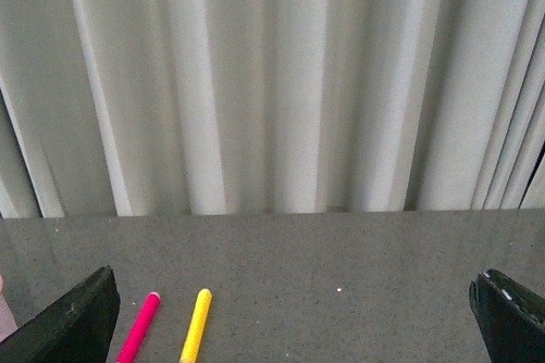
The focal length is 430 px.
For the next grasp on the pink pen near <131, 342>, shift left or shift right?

left

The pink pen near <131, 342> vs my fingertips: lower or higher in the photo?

lower

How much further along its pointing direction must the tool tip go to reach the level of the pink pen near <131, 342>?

~21.9 cm

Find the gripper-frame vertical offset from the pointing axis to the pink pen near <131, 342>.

down 28.5 cm

